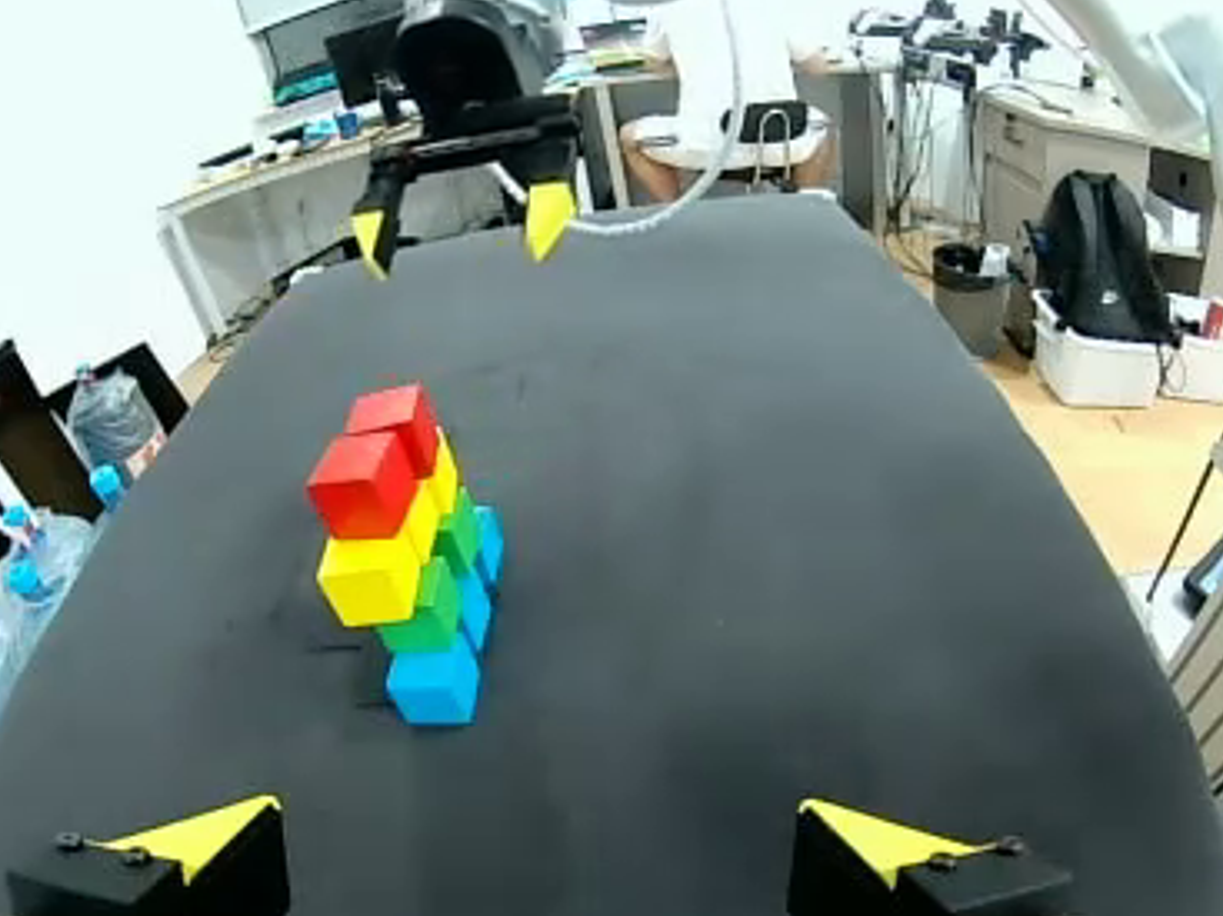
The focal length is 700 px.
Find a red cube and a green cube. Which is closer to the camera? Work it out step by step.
Red cube: at (358, 487), depth ≈ 25.7 cm
Green cube: at (431, 624), depth ≈ 29.1 cm
Comparison: 25.7 < 29.1
Closer: red cube
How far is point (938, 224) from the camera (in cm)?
224.3
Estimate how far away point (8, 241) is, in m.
1.752
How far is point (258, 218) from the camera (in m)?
3.047
